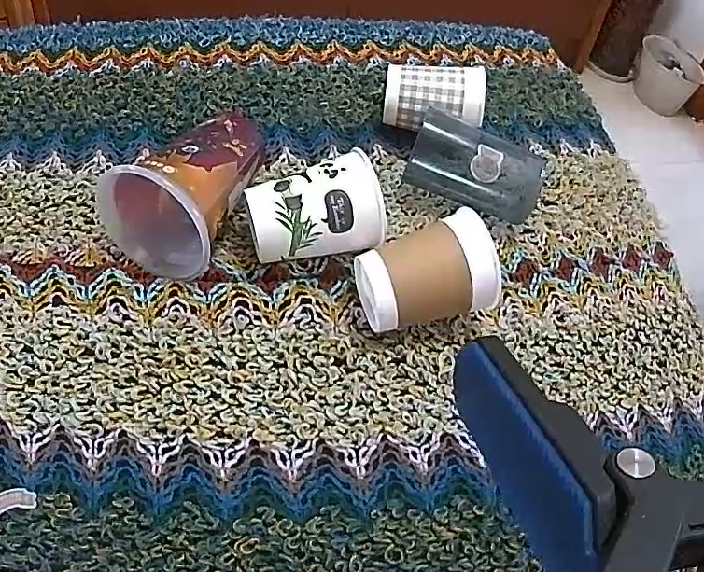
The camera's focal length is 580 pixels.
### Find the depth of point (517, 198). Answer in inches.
Approx. 18.3 in

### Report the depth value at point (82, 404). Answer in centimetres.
Approx. 34.9 cm

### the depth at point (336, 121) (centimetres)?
Approx. 53.2 cm

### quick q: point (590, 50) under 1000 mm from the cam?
No

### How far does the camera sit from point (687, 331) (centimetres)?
Approx. 47.2 cm

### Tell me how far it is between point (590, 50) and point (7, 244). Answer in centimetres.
Approx. 201.9 cm

